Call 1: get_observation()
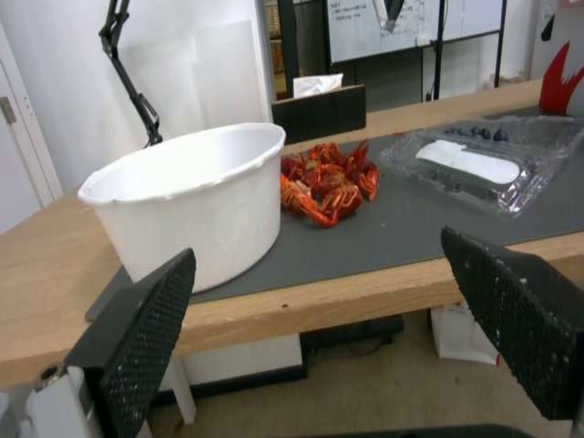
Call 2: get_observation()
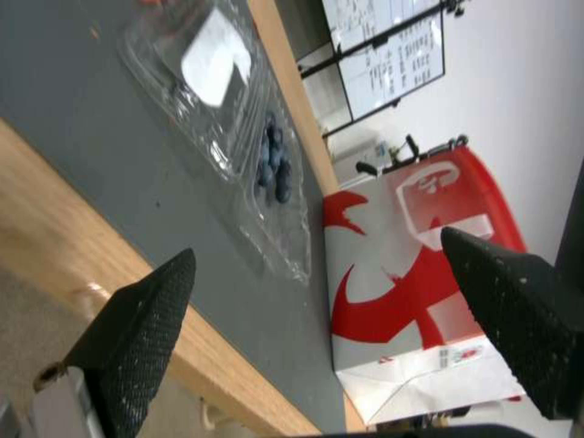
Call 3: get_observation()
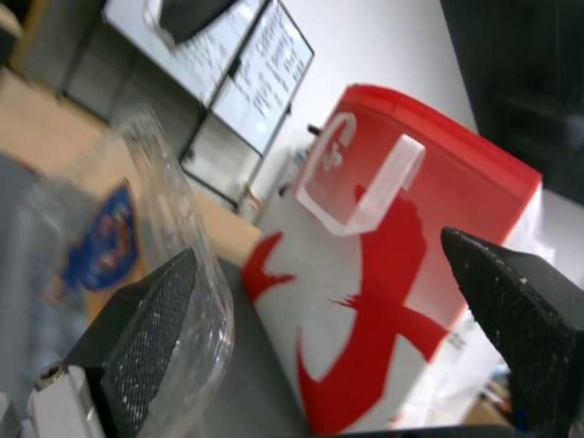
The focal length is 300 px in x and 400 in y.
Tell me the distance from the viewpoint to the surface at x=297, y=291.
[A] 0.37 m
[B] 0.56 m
A
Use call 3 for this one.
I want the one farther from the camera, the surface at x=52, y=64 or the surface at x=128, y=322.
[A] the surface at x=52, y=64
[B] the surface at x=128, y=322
A
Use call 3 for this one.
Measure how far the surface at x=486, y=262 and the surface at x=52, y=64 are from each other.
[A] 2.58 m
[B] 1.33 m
A
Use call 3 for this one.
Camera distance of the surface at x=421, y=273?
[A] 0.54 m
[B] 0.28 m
B
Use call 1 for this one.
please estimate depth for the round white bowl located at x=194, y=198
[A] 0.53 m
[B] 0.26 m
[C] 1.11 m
B
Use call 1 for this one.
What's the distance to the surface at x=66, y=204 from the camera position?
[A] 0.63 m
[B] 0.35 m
A
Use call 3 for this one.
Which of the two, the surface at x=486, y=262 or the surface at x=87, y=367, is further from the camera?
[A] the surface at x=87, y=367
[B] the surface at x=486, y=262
B
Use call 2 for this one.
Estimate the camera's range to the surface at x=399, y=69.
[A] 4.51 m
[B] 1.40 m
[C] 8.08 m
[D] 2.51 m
D
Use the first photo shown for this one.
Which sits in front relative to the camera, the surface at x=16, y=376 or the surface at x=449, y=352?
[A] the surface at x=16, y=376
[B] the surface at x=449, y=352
A
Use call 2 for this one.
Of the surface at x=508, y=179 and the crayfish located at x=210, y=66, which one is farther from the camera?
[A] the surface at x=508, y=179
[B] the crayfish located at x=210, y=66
A
